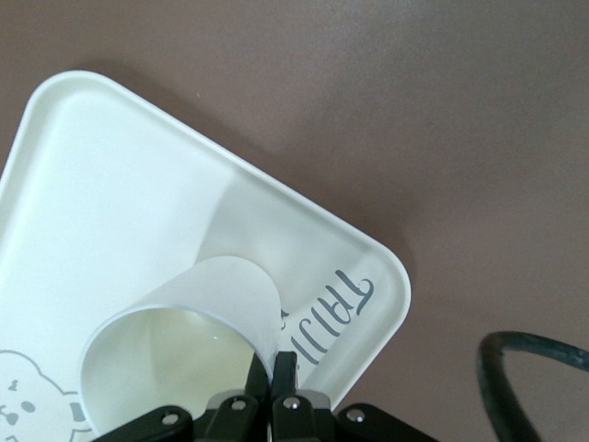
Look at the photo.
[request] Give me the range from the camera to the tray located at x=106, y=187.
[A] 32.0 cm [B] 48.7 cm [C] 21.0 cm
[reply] [C]
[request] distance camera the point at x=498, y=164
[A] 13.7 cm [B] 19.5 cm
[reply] [B]
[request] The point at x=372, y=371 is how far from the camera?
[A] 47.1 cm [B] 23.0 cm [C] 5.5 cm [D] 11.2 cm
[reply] [B]
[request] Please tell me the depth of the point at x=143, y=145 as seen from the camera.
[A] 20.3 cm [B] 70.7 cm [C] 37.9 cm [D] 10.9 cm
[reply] [A]
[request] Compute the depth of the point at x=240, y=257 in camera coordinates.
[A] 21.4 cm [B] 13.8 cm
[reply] [A]
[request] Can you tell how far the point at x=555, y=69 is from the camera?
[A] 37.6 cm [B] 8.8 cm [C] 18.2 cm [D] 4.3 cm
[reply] [C]
